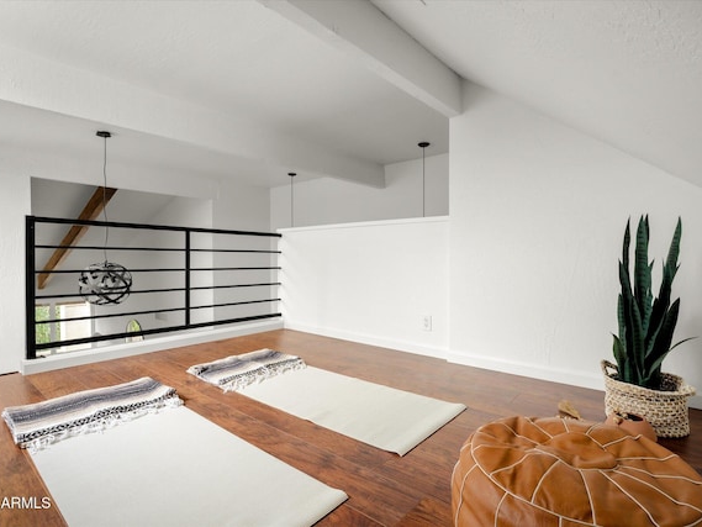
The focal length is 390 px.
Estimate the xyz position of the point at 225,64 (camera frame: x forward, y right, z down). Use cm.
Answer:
(243, -78, -124)

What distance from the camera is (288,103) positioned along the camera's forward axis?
9.97 ft

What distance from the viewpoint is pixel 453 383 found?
7.65ft

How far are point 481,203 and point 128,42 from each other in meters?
2.33

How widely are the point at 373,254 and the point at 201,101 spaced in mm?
1819

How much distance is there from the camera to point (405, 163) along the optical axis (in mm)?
5025

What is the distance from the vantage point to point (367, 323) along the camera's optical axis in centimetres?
345

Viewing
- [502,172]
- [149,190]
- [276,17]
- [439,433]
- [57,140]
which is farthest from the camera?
[149,190]

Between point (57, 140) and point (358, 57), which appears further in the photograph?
point (57, 140)

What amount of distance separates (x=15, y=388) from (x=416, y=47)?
3043 millimetres

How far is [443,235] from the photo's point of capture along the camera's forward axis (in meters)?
2.95

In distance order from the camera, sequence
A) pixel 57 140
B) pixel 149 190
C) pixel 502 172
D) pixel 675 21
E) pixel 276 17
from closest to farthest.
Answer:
pixel 675 21 < pixel 276 17 < pixel 502 172 < pixel 57 140 < pixel 149 190

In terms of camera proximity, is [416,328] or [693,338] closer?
[693,338]

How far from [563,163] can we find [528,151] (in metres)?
0.23

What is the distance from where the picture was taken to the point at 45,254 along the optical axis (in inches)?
256

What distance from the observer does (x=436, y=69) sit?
2.40 metres

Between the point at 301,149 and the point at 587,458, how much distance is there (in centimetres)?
358

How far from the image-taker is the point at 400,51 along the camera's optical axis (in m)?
2.05

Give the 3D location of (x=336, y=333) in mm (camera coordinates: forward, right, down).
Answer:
(3663, -137, 665)

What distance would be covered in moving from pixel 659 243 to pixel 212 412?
2457 mm

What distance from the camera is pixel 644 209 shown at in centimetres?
205

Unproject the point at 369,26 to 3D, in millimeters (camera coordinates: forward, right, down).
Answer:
(1845, 90, -1131)

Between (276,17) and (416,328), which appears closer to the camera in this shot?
(276,17)
